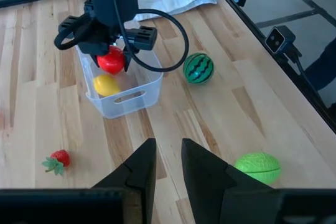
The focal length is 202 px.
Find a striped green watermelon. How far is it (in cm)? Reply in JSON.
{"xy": [198, 68], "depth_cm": 39.6}
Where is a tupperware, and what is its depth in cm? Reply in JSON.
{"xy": [134, 99], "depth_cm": 36.4}
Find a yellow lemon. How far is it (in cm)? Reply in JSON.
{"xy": [106, 84], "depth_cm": 38.1}
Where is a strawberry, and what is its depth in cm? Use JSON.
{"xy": [57, 160], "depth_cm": 33.3}
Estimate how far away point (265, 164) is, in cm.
30.4
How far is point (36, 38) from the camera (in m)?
0.535
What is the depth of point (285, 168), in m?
0.338
